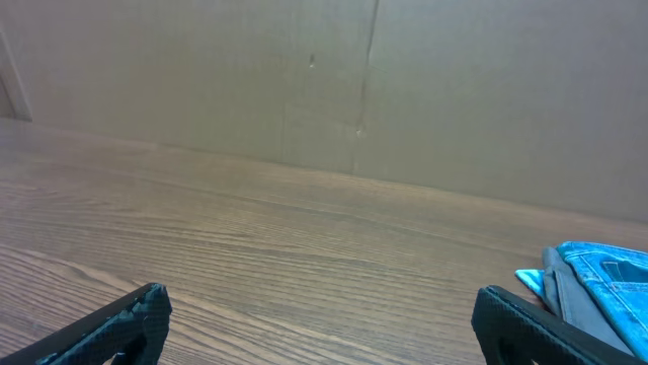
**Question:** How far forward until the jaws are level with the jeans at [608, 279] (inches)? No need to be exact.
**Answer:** About 7 in.

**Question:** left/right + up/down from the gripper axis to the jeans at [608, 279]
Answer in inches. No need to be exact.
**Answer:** Right 11 in and down 6 in.

